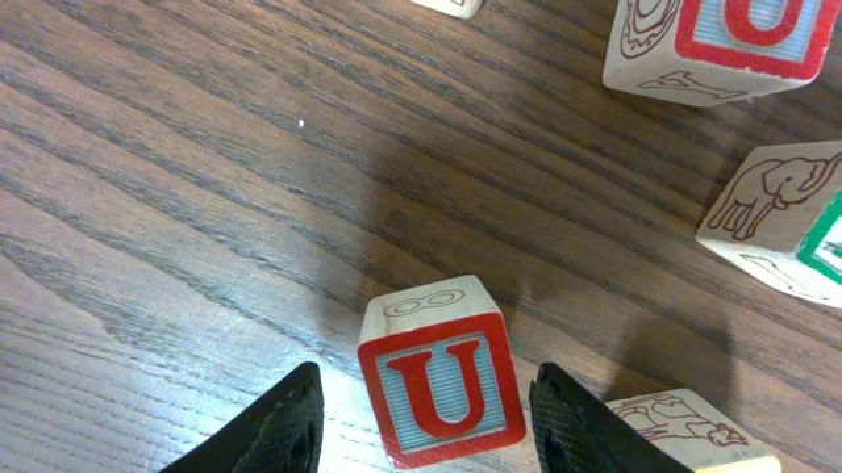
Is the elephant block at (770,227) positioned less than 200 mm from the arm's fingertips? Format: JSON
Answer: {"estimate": true}
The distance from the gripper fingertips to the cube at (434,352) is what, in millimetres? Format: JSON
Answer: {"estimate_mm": 15}
